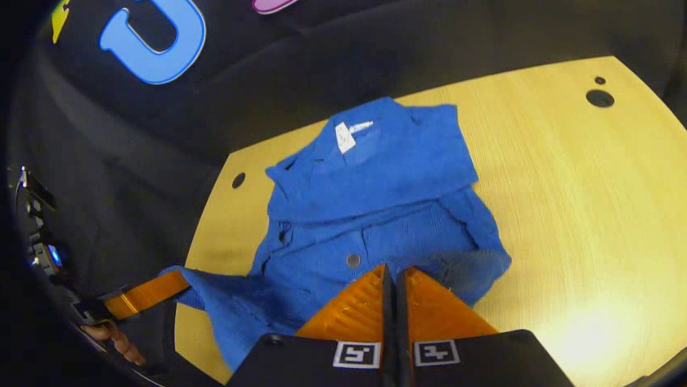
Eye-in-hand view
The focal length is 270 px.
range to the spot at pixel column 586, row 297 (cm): 16.9
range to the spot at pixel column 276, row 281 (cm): 40.0
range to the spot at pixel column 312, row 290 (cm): 35.9
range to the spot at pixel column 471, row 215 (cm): 28.4
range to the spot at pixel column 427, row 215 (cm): 33.6
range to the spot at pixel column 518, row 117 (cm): 34.7
